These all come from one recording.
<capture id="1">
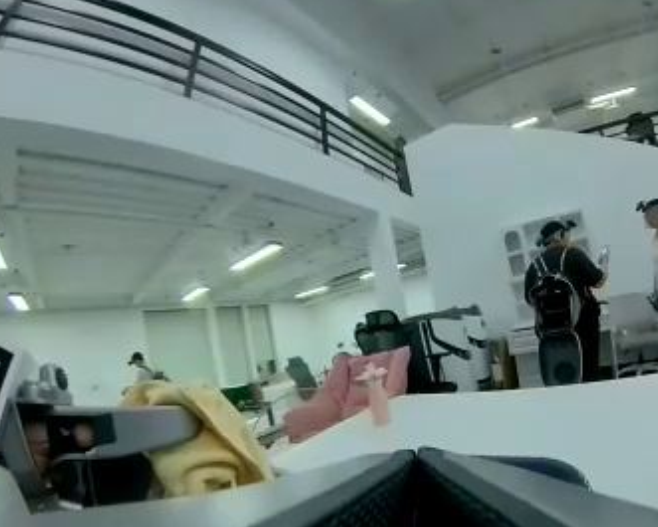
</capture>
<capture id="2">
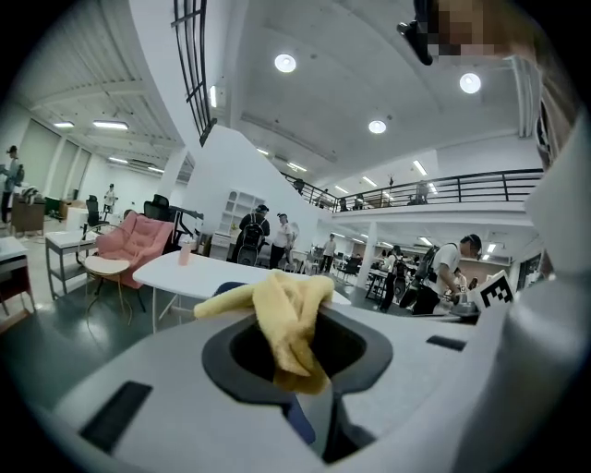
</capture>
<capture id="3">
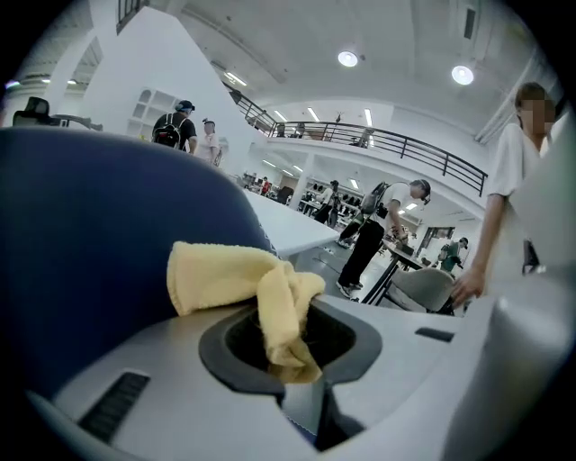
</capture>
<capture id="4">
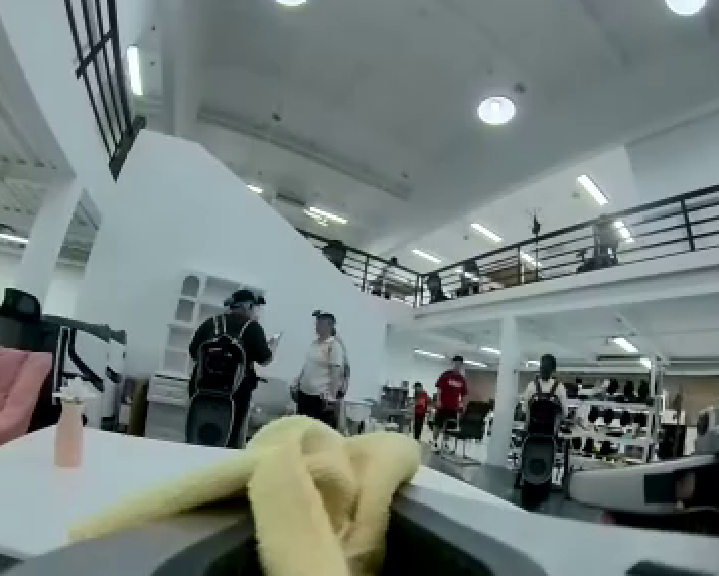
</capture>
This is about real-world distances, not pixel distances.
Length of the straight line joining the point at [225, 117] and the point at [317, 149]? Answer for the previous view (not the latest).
approximately 3.15 m

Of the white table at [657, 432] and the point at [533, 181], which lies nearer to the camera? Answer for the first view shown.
the white table at [657, 432]

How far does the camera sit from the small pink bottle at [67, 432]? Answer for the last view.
approximately 0.39 m

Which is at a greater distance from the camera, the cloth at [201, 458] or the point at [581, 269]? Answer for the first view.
the point at [581, 269]

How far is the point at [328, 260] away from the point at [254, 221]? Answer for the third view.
approximately 2.48 m

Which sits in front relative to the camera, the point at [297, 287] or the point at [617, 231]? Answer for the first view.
the point at [617, 231]

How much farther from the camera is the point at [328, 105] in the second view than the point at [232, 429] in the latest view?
2.23 m

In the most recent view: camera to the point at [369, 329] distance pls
approximately 4.49 m

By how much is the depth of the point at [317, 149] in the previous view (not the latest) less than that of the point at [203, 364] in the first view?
2.06 m

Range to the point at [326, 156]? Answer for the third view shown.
approximately 4.24 m

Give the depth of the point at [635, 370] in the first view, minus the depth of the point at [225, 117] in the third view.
-0.73 m

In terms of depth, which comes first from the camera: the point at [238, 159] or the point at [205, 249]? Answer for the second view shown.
the point at [205, 249]

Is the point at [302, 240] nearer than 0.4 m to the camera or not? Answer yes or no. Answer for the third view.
yes

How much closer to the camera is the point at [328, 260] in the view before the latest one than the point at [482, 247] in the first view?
0.91 m

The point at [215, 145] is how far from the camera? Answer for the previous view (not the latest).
approximately 1.96 m

